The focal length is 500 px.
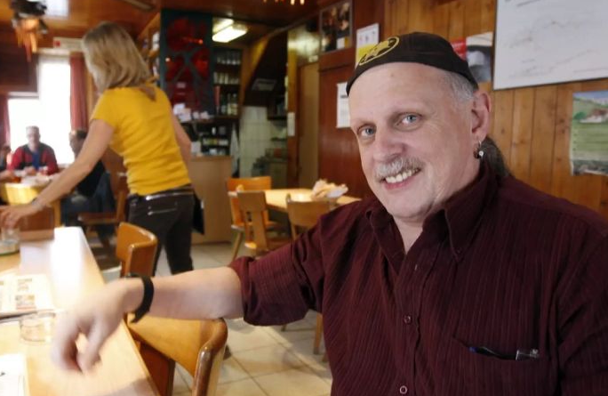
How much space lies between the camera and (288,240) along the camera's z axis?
367 cm

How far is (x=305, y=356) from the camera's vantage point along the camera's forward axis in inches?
111

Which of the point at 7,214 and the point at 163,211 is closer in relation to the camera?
the point at 7,214

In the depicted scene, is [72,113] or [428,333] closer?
[428,333]

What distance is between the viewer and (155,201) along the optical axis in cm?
241

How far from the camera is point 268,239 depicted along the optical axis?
3609 millimetres

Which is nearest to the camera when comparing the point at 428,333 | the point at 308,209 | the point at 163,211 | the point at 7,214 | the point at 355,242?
the point at 428,333

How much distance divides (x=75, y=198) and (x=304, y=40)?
3362 millimetres

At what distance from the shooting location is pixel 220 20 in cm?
647

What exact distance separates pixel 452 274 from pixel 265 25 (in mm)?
6327

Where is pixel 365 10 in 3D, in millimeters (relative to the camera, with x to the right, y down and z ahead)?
(584, -1779, 4802)

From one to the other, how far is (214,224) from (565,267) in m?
5.15

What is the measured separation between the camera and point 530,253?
2.60 feet

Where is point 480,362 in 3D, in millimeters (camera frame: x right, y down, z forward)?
(270, 253, 769)

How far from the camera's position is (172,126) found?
247 cm

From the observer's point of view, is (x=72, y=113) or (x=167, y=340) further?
(x=72, y=113)

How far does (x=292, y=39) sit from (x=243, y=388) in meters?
5.19

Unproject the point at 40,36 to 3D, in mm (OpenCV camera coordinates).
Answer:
(-3655, -2228, 6867)

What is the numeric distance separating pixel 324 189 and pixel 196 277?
8.56ft

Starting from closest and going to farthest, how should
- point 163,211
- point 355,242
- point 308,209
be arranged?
point 355,242, point 163,211, point 308,209

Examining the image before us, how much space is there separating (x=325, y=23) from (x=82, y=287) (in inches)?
178

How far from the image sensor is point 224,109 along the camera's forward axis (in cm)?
721

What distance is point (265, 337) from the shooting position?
307 cm
